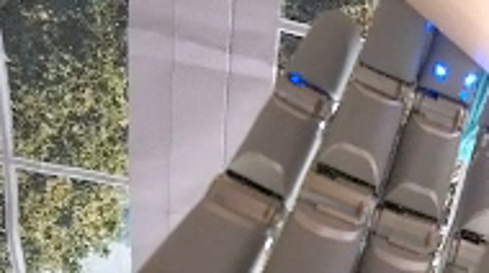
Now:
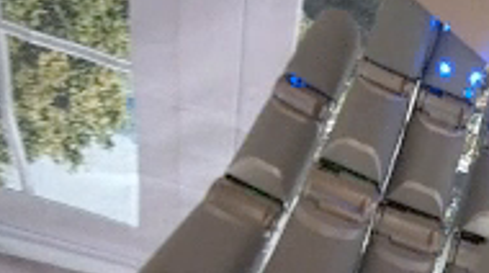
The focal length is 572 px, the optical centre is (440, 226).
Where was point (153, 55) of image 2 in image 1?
[148, 169]
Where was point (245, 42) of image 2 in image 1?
[226, 148]
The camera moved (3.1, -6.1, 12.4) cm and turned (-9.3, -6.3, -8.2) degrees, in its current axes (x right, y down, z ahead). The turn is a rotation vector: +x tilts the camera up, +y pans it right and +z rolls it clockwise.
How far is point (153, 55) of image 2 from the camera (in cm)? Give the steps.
Match in image 1: (148, 169)
Lens distortion: small, but non-square pixels can throw off triangulation
Depth by eye ≈ 55.5 cm
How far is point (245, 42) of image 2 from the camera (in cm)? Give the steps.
Match in image 1: (226, 148)
Lens distortion: small, but non-square pixels can throw off triangulation
Depth by eye ≈ 54.3 cm
